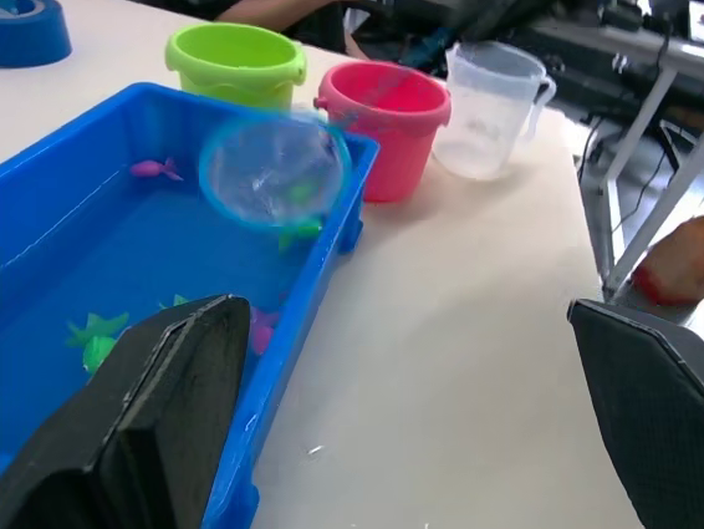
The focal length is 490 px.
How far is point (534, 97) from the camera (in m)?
0.444
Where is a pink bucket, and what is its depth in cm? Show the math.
Pixel: (387, 117)
Edges: (315, 99), (430, 154)
Size in pixels = √((430 - 315)² + (154 - 99)²) = 127 px
Real size ≈ 10.0 cm
Depth = focal length × real size / size in pixels = 490 × 10.0 / 127 = 38.6 cm
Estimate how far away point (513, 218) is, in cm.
45.8
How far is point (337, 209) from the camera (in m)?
0.268
